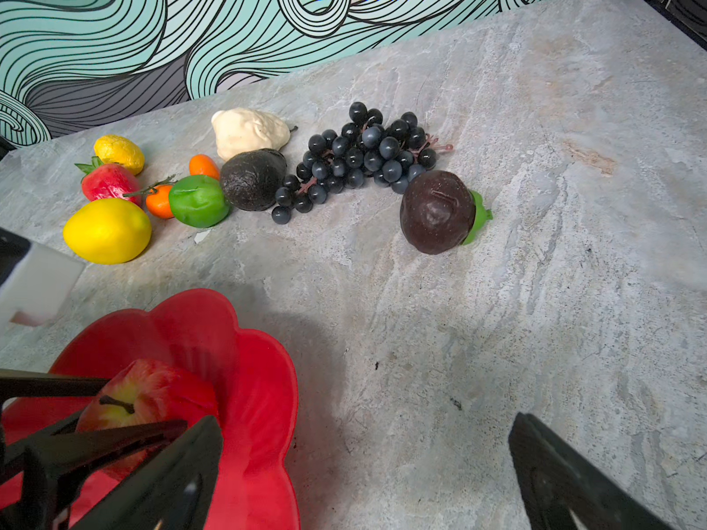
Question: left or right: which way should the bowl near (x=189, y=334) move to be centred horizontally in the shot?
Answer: right

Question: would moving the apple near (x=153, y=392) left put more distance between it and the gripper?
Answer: yes

